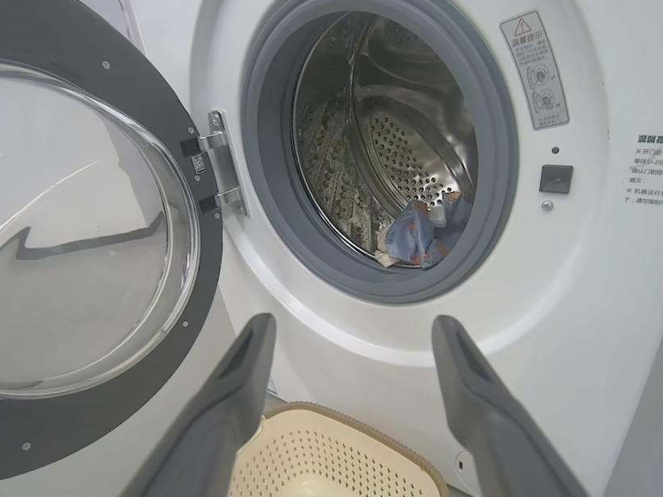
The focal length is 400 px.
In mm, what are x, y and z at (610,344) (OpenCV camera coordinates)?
(228, 79, 309)

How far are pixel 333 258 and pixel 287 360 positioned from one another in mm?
205

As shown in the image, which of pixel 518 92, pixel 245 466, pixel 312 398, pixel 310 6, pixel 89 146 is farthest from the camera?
pixel 312 398

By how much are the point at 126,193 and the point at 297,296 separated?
0.831ft

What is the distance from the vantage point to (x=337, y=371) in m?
0.556

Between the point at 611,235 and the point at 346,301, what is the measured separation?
0.310m

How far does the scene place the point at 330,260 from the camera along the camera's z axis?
521 mm

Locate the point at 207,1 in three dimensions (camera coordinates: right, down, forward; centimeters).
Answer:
(-12.9, -25.8, 41.5)

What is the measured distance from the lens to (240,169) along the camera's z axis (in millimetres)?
521

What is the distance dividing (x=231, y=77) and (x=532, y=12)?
0.322 meters

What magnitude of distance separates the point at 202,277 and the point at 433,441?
0.368 metres

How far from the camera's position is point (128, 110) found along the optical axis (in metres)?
0.430

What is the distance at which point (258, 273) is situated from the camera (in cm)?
57.2

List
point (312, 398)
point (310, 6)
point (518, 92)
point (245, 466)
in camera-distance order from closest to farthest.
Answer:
point (518, 92) → point (310, 6) → point (245, 466) → point (312, 398)

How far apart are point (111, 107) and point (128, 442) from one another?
0.565 m

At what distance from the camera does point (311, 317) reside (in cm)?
55.5

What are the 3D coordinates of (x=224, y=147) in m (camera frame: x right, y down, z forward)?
(-0.136, -0.129, 0.508)

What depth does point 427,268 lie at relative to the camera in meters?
0.464

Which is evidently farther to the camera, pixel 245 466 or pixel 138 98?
pixel 245 466

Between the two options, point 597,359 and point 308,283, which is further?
point 308,283

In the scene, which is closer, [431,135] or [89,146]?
[89,146]

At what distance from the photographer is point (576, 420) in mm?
357

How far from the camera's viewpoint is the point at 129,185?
44.9cm
